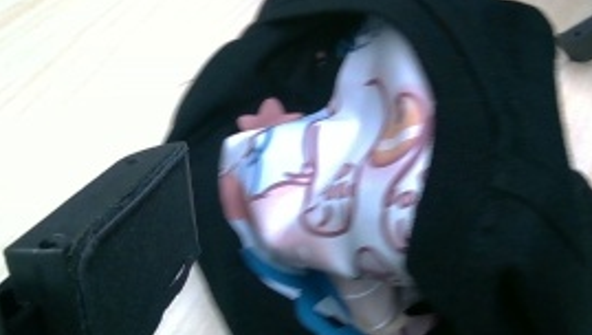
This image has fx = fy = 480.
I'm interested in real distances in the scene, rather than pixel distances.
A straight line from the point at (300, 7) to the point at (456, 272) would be 11.0 cm long.
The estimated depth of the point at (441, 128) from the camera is 12.2 cm.
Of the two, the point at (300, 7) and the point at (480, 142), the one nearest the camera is the point at (480, 142).
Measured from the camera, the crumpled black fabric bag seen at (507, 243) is 10.7 cm away.
